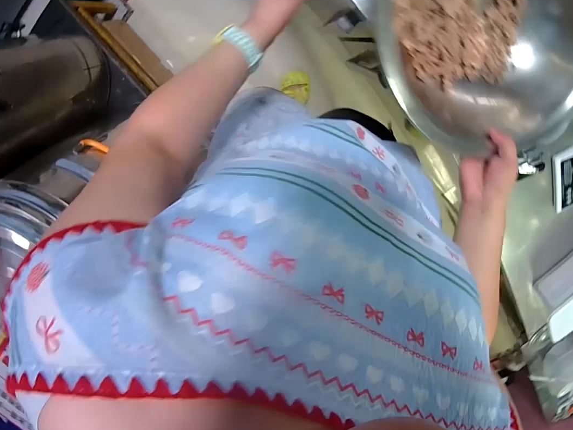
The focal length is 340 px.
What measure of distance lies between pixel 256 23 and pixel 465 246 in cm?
40.2

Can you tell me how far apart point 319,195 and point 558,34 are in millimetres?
408

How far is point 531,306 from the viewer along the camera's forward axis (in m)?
0.76

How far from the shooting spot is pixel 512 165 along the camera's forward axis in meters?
0.34

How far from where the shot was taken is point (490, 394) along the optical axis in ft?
0.66

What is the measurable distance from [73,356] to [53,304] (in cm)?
2.9

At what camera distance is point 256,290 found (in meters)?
0.19

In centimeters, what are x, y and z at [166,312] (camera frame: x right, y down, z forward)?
(-6.2, 5.0, 16.0)

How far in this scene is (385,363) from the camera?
19.5cm

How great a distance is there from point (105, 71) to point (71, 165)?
0.52 meters

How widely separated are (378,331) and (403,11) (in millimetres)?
331

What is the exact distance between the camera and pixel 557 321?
2.071 feet

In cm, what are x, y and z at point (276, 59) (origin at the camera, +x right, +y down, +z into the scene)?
(-4.4, -63.4, 126.4)

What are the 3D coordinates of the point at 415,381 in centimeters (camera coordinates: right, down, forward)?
(8.5, 11.3, 19.3)

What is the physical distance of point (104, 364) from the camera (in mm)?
129

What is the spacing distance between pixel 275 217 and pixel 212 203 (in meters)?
0.05

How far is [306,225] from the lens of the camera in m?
0.23

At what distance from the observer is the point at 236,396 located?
144 millimetres
